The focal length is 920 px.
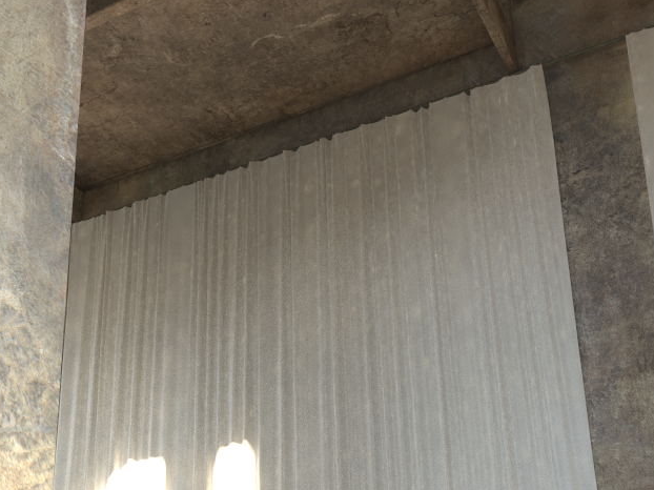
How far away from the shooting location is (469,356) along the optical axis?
11.0 metres

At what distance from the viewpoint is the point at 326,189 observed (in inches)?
513

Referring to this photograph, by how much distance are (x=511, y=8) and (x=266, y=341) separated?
17.8 ft

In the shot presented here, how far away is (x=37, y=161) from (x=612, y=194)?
9087mm

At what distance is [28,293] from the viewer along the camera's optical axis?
10.1 ft

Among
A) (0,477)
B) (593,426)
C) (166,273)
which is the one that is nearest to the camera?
(0,477)

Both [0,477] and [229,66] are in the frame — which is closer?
[0,477]

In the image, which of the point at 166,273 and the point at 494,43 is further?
the point at 166,273

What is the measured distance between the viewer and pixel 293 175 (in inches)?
529

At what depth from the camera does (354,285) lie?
480 inches

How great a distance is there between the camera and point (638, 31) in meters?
11.9

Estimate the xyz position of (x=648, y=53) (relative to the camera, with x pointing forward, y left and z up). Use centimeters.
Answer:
(1168, -373, 218)

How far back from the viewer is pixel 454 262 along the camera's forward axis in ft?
38.3

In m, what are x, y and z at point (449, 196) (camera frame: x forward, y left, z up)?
(12.11, -1.53, 0.59)

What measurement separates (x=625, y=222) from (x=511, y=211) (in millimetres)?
1294

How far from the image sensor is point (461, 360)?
11.1 meters

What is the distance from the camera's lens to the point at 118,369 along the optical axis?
13.4m

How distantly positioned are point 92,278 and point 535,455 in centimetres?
766

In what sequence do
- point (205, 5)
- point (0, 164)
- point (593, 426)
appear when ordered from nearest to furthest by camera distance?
point (0, 164) < point (593, 426) < point (205, 5)

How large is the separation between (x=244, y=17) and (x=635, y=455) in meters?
7.09

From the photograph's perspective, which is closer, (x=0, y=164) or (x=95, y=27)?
(x=0, y=164)

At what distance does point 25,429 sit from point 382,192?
994cm

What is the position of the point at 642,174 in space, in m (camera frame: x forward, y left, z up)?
(11.24, -3.61, 0.77)
